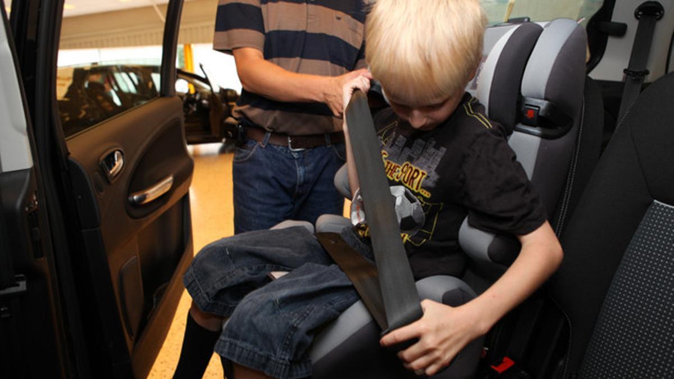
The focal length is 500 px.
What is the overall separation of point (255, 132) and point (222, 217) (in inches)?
71.9

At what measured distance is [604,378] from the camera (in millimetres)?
940

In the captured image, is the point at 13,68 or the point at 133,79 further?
the point at 133,79

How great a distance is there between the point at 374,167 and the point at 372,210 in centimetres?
8

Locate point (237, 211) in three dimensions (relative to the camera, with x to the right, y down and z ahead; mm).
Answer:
(-285, 65, 1437)

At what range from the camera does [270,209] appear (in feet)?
4.55

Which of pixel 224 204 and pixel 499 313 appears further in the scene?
pixel 224 204

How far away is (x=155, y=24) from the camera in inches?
190

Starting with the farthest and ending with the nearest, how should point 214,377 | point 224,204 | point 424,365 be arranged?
point 224,204, point 214,377, point 424,365

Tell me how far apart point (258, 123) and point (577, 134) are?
2.57ft

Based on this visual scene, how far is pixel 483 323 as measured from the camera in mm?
781

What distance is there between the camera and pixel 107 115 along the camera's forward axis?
1.44 m

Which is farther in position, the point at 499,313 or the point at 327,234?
the point at 327,234

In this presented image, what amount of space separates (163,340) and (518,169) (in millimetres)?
1191

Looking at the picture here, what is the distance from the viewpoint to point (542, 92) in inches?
36.2

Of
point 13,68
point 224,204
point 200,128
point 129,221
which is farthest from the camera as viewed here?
point 200,128

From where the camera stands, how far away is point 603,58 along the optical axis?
2209 millimetres

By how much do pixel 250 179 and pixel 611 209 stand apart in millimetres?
876

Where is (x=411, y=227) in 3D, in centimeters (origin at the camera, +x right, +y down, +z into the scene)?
(14, 7, 93)

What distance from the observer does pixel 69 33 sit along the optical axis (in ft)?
4.95

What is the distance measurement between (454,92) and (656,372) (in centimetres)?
61

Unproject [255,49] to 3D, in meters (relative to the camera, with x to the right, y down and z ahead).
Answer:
(-0.21, -0.36, 1.27)

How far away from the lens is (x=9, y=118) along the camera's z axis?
0.88 m
